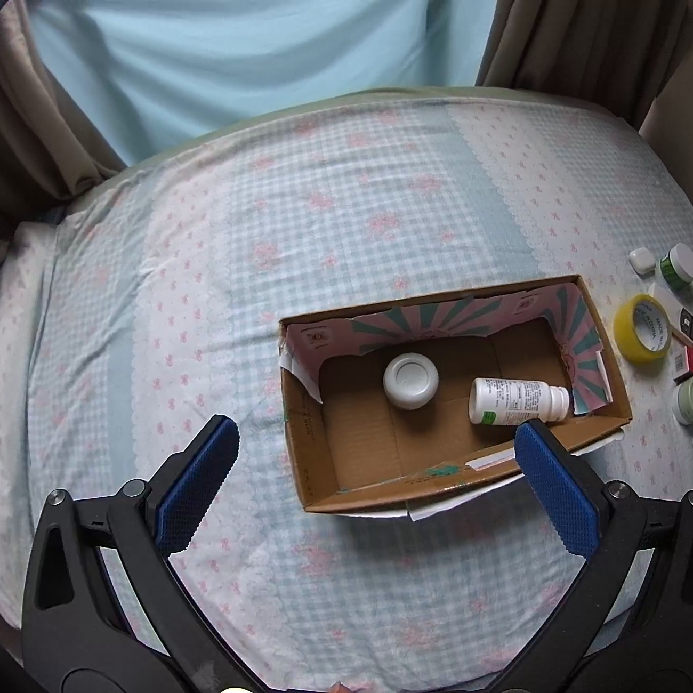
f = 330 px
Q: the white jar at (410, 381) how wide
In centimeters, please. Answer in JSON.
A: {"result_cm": 5.6}
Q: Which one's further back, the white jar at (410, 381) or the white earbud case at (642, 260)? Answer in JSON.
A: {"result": "white earbud case"}
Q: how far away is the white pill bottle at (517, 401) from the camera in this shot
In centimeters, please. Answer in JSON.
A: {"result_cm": 30.7}
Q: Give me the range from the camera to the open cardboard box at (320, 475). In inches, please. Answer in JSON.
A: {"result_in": 11.0}
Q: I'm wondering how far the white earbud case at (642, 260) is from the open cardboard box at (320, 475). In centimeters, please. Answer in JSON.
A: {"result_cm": 56.9}
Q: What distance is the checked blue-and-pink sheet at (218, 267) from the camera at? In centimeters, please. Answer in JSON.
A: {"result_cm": 43.6}
